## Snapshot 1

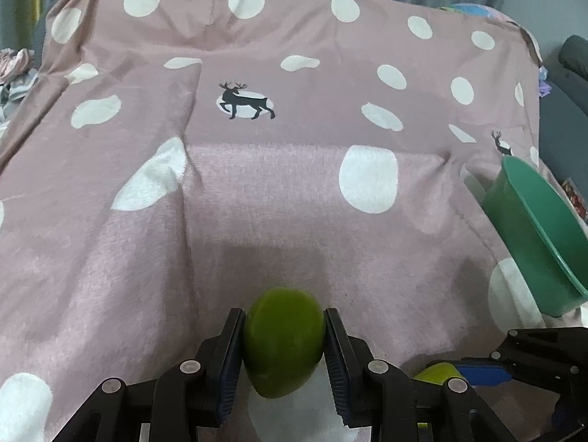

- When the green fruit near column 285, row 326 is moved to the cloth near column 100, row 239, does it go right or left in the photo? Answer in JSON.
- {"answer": "left"}
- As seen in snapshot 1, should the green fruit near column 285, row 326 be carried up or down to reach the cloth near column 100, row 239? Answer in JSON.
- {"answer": "up"}
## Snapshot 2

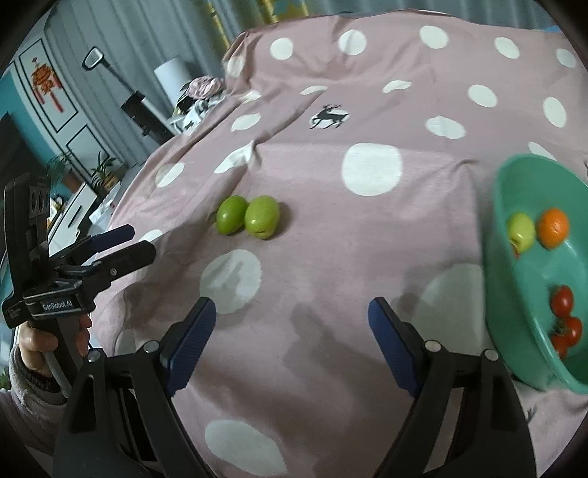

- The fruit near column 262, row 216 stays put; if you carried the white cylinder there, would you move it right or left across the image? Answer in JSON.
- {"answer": "right"}
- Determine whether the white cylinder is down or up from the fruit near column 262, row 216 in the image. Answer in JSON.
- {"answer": "up"}
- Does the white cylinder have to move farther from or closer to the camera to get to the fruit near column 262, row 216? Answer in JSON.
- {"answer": "closer"}
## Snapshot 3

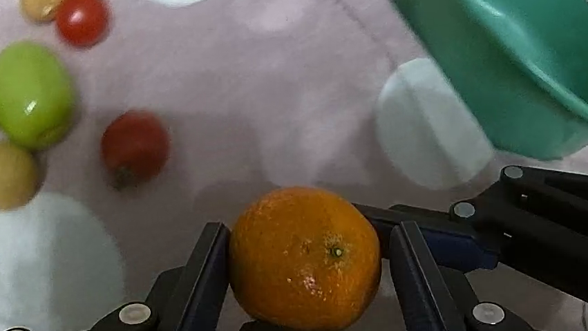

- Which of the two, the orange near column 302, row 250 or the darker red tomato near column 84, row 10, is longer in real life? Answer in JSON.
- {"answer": "orange"}
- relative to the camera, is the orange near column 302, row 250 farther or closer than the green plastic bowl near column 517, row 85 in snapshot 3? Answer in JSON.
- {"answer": "closer"}
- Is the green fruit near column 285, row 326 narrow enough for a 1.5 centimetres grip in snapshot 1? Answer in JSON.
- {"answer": false}
